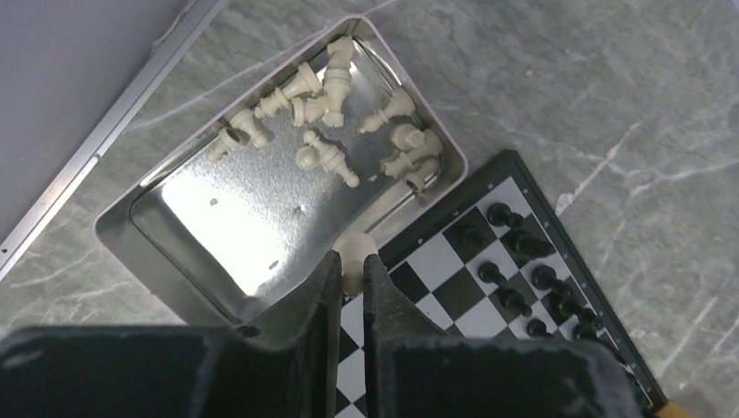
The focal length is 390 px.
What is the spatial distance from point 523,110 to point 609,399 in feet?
0.94

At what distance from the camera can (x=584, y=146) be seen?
0.30 metres

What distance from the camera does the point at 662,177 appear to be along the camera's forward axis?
318 mm

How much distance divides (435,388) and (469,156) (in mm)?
269

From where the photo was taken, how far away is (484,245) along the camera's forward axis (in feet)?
0.92

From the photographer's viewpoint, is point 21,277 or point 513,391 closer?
point 513,391

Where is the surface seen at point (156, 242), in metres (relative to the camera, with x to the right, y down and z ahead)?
(-0.141, 0.022, 0.257)

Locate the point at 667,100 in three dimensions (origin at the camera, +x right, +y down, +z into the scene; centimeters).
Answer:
(23.8, -8.6, 30.6)

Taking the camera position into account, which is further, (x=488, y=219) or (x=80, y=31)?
(x=488, y=219)

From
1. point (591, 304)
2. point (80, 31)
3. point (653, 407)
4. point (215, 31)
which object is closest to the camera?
point (80, 31)

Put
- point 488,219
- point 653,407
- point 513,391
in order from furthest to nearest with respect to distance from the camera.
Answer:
1. point 653,407
2. point 488,219
3. point 513,391

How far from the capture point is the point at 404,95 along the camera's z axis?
24.8 cm

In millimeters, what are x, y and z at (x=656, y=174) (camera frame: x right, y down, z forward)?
(236, -28, 316)

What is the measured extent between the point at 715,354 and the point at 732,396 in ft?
0.18

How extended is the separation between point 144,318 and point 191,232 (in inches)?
2.75

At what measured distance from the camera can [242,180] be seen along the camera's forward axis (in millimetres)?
259

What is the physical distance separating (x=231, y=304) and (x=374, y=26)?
0.21 meters

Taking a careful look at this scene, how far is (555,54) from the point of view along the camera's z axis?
0.28 metres

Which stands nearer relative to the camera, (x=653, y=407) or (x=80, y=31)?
(x=80, y=31)

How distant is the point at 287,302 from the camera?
0.09m

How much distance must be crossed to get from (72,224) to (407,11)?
0.853 ft

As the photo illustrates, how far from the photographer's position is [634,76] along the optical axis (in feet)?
0.98

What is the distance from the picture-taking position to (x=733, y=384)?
1.219ft
